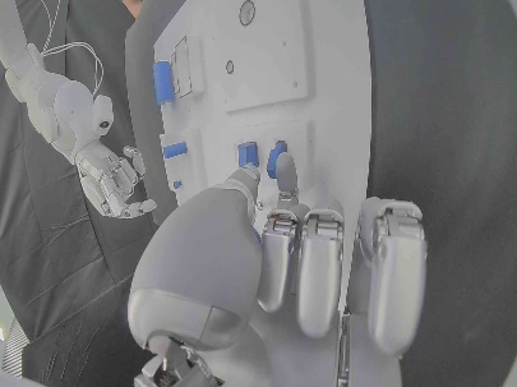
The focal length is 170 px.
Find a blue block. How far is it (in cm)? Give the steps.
Pixel: (162, 72)
Edge pixels: (161, 61), (165, 101)
Size in pixels = √((165 − 161)² + (101 − 61)²) = 40 px
Physical size ≈ 6.1 cm
Distance = focal length × physical size ÷ size in pixels = 170 × 6.1 ÷ 40 = 25.9 cm
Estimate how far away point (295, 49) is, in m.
0.125
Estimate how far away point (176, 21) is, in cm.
23.8
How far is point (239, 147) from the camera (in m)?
0.172
